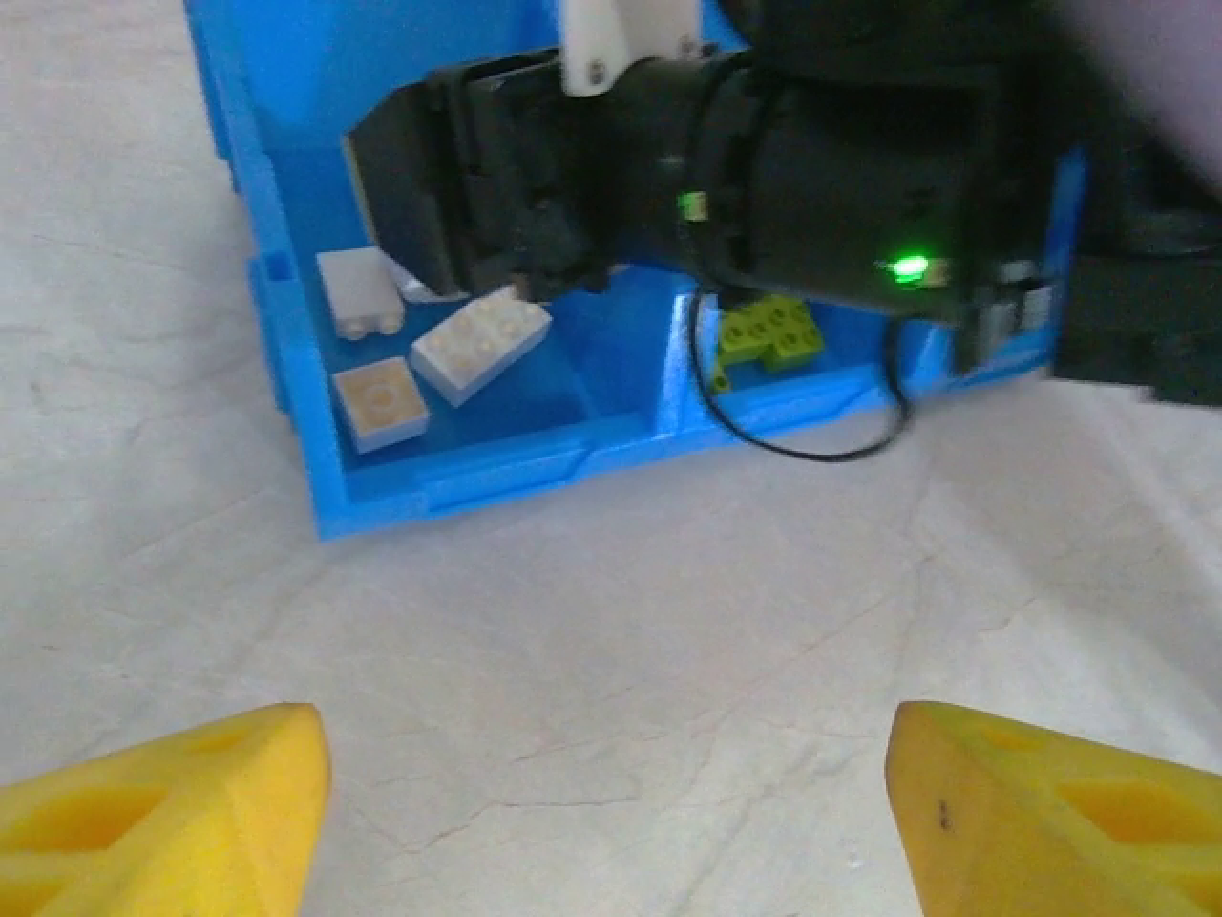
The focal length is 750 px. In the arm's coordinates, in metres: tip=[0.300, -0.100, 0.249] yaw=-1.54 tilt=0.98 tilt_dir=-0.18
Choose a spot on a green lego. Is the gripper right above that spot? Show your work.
Green lego: pixel (770, 333)
Going straight down, the gripper lands at: (425, 821)
Gap right in the picture ≈ 0.159 m
Gap up in the picture ≈ 0.242 m
Picture right, in the arm's axes = (cos(yaw), sin(yaw)) = (cos(-1.54), sin(-1.54)) = (0.031, -1.000)
Picture up, in the arm's axes = (-sin(yaw), cos(yaw)) = (1.000, 0.031)
Move = gap right * picture right + gap up * picture up = 0.159 * (0.031, -1.000) + 0.242 * (1.000, 0.031) = (0.247, -0.151) m
Target = tip + move = (0.300, -0.100) + (0.247, -0.151) = (0.547, -0.251) m
Length of the move = sqrt(0.247^2 + (-0.151)^2) = 0.289 m
Lined up (within 0.02 m)? 0.289 >= 0.02, so no
